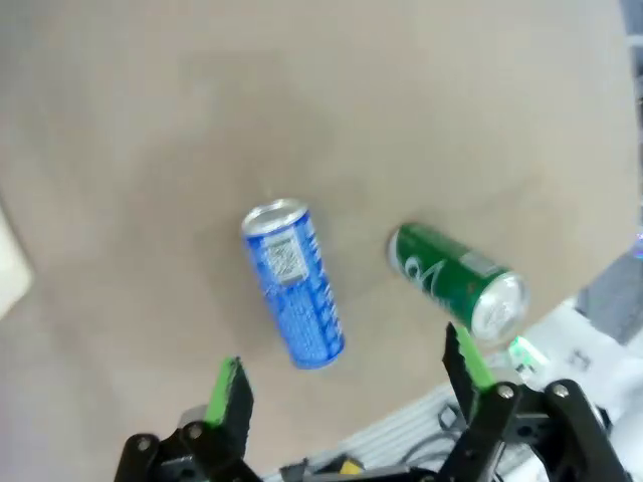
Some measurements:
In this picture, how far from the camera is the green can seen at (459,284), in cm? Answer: 24.0 centimeters
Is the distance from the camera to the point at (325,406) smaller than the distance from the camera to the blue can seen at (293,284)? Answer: No
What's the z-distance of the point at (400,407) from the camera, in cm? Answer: 42.4 centimeters
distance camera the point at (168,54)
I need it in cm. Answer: 23.1 centimeters
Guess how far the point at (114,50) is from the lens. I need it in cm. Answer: 21.6 centimeters
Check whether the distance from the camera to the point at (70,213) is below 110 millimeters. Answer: No
